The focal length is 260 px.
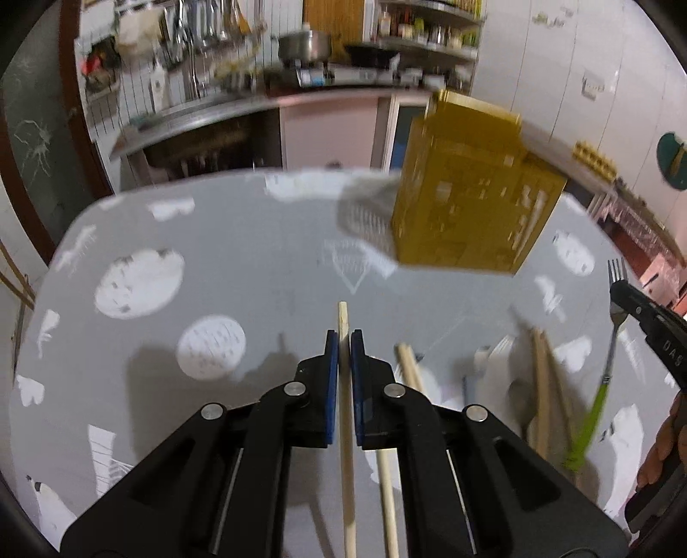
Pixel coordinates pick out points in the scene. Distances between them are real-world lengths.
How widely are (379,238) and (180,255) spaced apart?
21.9 centimetres

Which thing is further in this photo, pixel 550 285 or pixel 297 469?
pixel 550 285

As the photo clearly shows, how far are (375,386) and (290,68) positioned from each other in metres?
1.24

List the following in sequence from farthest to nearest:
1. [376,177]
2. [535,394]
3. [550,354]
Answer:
[376,177], [550,354], [535,394]

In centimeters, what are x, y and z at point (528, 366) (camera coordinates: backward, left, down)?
(-18.9, -17.0, 8.6)

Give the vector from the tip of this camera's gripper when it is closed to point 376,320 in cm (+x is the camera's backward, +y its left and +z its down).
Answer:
(-8.8, -2.8, 0.5)

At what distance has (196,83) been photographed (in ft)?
2.82

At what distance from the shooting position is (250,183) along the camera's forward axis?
1.114 ft

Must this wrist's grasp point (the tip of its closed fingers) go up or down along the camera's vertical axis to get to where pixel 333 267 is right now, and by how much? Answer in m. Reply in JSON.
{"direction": "up", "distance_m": 0.041}

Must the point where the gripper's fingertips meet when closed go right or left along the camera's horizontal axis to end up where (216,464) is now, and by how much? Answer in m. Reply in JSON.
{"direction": "left", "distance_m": 0.028}

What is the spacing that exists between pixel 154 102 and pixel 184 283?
1227 mm

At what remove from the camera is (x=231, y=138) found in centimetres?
84.3

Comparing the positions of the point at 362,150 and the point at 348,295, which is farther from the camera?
the point at 362,150

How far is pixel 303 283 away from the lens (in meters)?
0.24

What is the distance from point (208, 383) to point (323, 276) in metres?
0.14

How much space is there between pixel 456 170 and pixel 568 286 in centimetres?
24.5

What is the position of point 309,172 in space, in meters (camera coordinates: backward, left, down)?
(-0.360, 0.048, -0.145)

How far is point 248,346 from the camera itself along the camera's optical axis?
0.633 ft

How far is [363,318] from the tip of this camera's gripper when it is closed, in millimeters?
91

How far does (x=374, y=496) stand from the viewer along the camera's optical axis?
0.412 ft

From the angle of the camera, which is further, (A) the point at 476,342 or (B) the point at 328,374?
(A) the point at 476,342

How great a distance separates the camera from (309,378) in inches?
3.13

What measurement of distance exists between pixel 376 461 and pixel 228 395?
0.374ft

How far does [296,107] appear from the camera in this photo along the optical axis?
868mm

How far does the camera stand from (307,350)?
197 millimetres

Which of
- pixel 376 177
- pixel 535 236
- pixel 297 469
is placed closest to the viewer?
pixel 297 469

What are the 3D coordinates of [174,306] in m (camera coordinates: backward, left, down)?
(-0.208, 0.156, 0.030)
